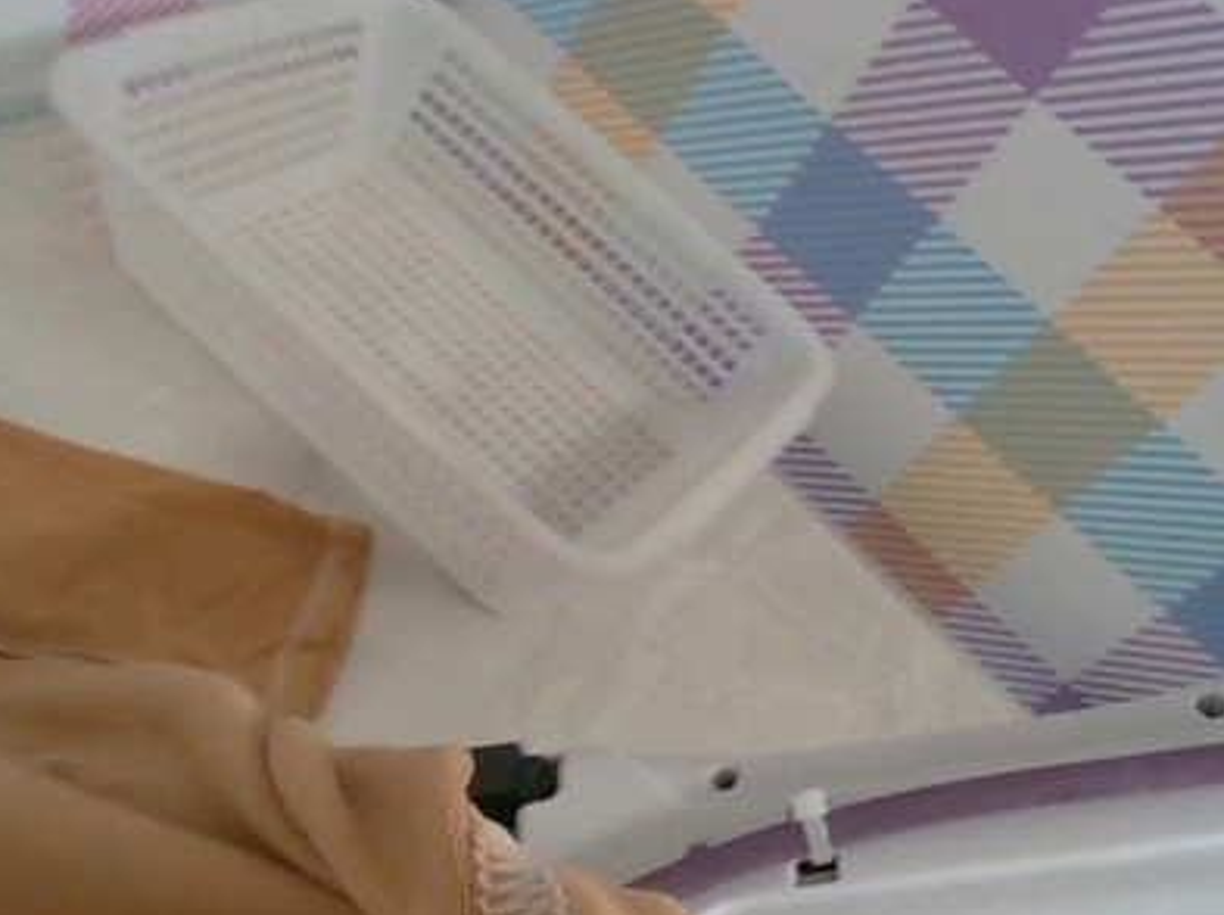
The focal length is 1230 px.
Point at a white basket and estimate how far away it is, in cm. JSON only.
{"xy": [409, 247], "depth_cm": 72.2}
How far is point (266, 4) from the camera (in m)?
0.629
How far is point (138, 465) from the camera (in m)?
0.548
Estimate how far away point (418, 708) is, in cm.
55.1
